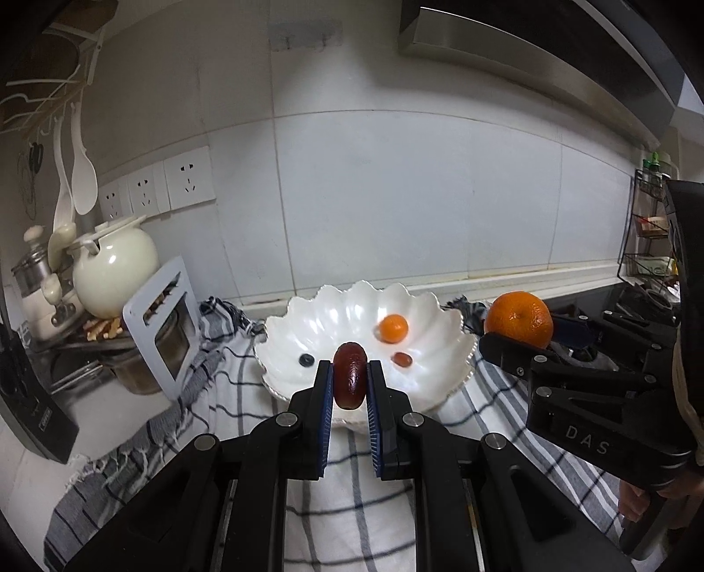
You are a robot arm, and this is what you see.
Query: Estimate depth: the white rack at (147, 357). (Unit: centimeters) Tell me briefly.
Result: Somewhere near 26.2 cm.
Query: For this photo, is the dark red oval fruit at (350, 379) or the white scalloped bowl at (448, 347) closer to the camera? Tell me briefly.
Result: The dark red oval fruit is the nearer one.
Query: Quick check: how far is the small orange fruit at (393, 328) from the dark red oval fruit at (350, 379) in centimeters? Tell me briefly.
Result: About 29.0 cm.
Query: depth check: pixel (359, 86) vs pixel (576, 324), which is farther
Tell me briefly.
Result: Pixel (359, 86), I'd say.
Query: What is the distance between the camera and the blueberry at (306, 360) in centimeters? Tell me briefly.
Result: Close to 37.0 cm.
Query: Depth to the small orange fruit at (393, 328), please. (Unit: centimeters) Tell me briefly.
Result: Around 39.8 cm.
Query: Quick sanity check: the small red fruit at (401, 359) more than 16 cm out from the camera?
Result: Yes.
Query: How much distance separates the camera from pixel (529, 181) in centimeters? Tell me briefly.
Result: 42.2 cm or so.
